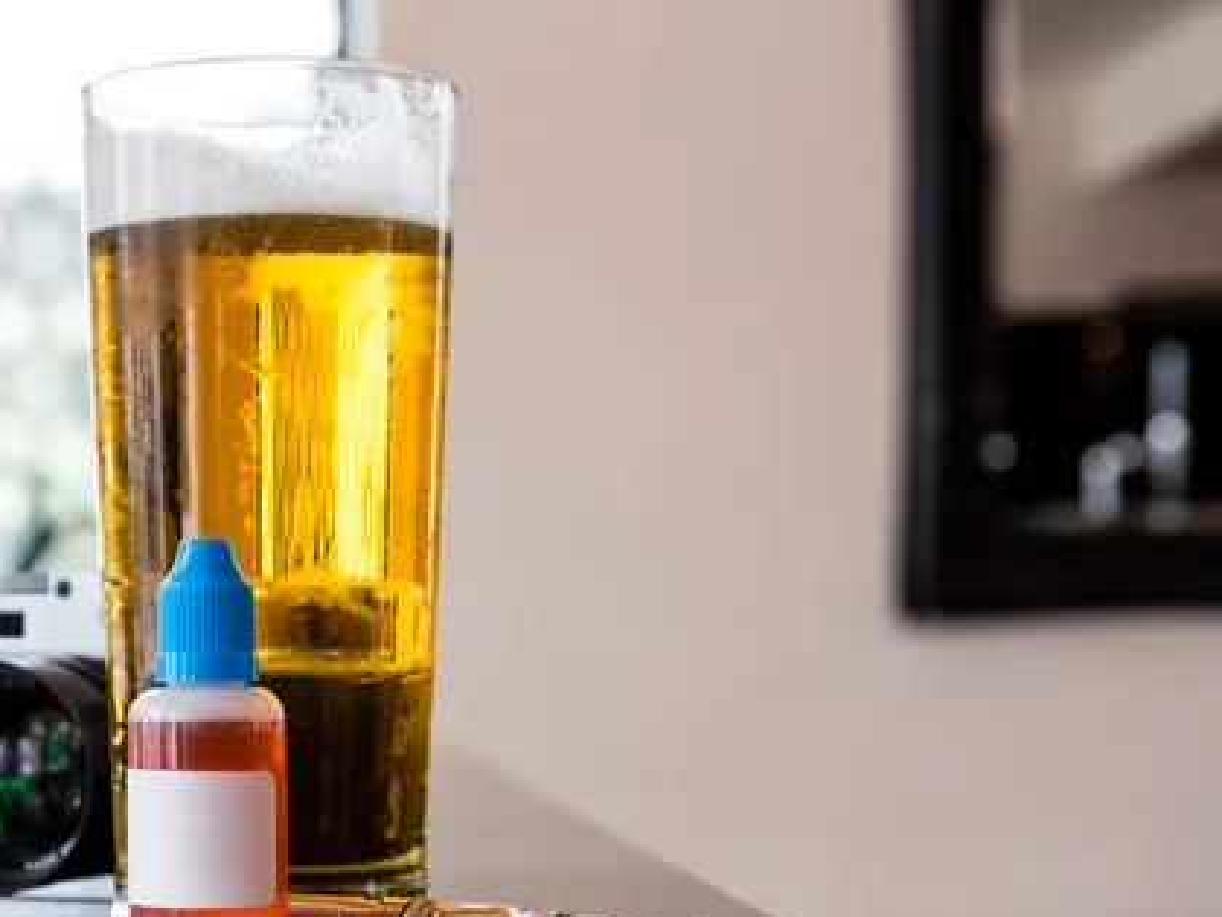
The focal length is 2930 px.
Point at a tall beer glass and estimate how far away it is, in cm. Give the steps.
Pixel: (283, 409)
Opposite edges: (242, 65), (341, 886)
Apparent span = √((341 − 242)² + (886 − 65)²) = 827 px
Physical span ≈ 18.0 cm
Depth = focal length × physical span ÷ apparent span = 2930 × 18.0 ÷ 827 = 63.8 cm
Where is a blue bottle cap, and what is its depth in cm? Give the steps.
Pixel: (205, 618)
Opposite edges: (205, 540), (208, 682)
Apparent span = √((208 − 205)² + (682 − 540)²) = 142 px
Physical span ≈ 2.8 cm
Depth = focal length × physical span ÷ apparent span = 2930 × 2.8 ÷ 142 = 57.8 cm
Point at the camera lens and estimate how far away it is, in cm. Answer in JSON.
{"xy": [7, 775], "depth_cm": 70.0}
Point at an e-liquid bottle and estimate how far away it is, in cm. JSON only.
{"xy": [208, 784], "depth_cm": 56.5}
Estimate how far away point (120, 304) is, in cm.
64.1
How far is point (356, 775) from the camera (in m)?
0.634
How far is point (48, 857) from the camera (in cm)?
67.5
